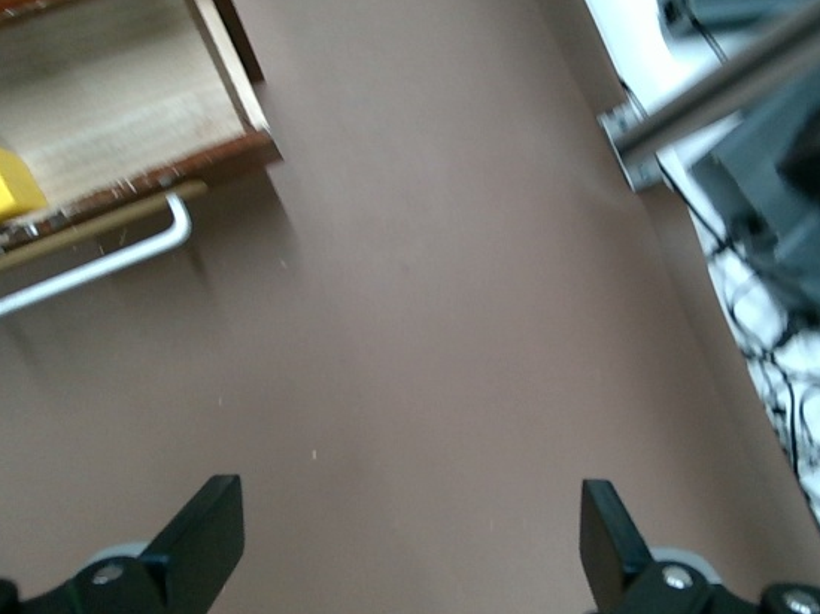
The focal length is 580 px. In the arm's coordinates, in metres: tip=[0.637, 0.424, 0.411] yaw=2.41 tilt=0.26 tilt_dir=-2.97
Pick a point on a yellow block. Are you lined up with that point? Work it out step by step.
Yellow block: at (9, 192)
Going straight down, the gripper lands at: (374, 381)
Error right in the image ≈ -0.243 m
Error up in the image ≈ 0.142 m
Image right, in the arm's axes = (cos(yaw), sin(yaw)) = (cos(2.41), sin(2.41)) = (-0.744, 0.668)
Image up, in the arm's axes = (-sin(yaw), cos(yaw)) = (-0.668, -0.744)
Move = error right * image right + error up * image up = -0.243 * (-0.744, 0.668) + 0.142 * (-0.668, -0.744) = (0.086, -0.268) m
Goal = tip + move = (0.637, 0.424) + (0.086, -0.268) = (0.723, 0.156) m
Length of the move = sqrt(0.086^2 + (-0.268)^2) = 0.281 m
Lined up (within 0.02 m)? 0.281 >= 0.02, so no
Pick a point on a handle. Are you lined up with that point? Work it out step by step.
Handle: at (175, 236)
Going straight down, the gripper lands at: (374, 381)
Error right in the image ≈ -0.153 m
Error up in the image ≈ 0.122 m
Image right, in the arm's axes = (cos(yaw), sin(yaw)) = (cos(2.41), sin(2.41)) = (-0.744, 0.668)
Image up, in the arm's axes = (-sin(yaw), cos(yaw)) = (-0.668, -0.744)
Move = error right * image right + error up * image up = -0.153 * (-0.744, 0.668) + 0.122 * (-0.668, -0.744) = (0.032, -0.193) m
Goal = tip + move = (0.637, 0.424) + (0.032, -0.193) = (0.669, 0.231) m
Length of the move = sqrt(0.032^2 + (-0.193)^2) = 0.196 m
Lined up (within 0.02 m)? 0.196 >= 0.02, so no
